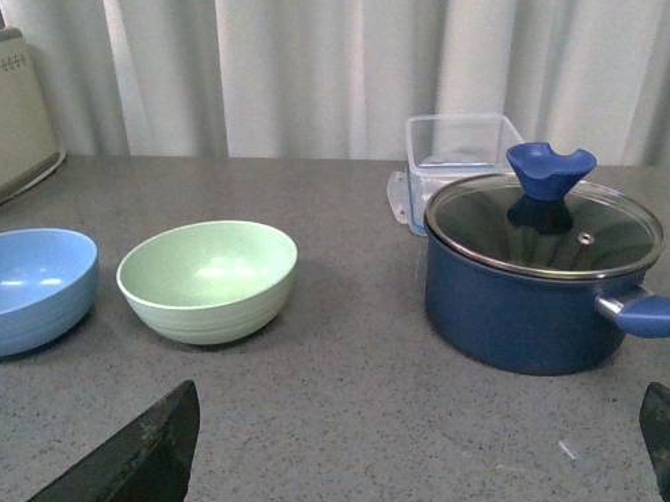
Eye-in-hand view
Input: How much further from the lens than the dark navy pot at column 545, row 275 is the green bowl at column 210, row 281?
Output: 15.3cm
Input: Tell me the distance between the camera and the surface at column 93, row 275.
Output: 42.0cm
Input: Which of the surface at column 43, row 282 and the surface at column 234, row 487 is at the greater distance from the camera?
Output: the surface at column 43, row 282
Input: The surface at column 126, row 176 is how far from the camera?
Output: 74.7cm
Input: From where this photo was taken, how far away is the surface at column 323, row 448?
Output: 31.8cm
